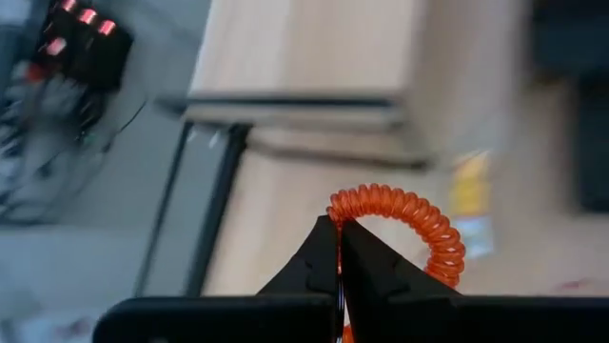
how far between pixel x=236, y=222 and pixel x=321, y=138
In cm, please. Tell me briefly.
Roughly 16 centimeters.
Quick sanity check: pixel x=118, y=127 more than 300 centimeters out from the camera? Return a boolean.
False
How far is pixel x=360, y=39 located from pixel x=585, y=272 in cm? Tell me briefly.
They're about 26 centimeters apart.
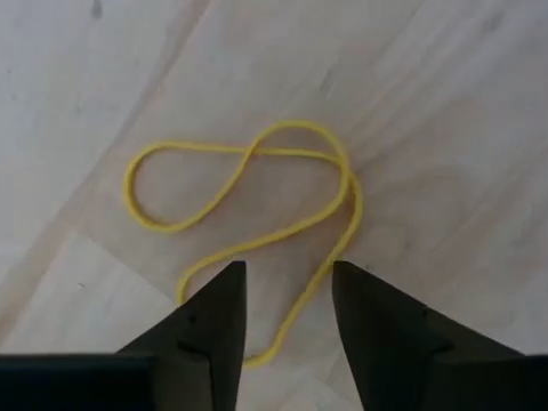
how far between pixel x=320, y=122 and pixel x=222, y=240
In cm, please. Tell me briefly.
Roughly 5 centimeters.
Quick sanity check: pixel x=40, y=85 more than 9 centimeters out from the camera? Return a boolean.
True
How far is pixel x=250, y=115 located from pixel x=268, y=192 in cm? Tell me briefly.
They're about 2 centimeters apart.
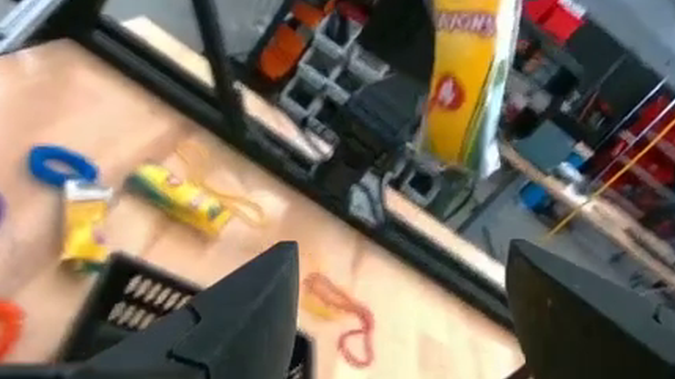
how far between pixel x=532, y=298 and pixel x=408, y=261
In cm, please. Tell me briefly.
Roughly 58 centimeters.
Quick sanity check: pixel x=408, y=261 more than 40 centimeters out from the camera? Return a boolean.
True
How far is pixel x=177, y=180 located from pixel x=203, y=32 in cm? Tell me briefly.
They're about 19 centimeters apart.
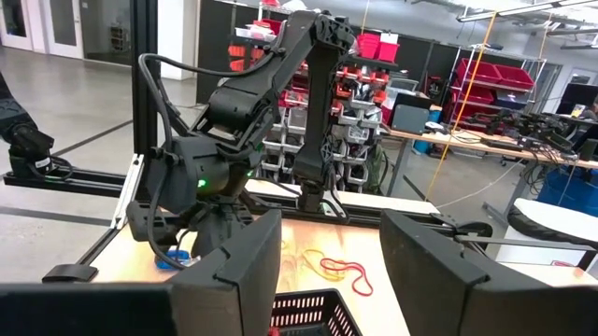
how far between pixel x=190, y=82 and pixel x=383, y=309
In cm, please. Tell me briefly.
Roughly 514 centimeters.
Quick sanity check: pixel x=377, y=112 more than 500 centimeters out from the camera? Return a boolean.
False
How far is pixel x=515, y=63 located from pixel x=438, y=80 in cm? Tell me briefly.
They're about 123 centimeters apart.
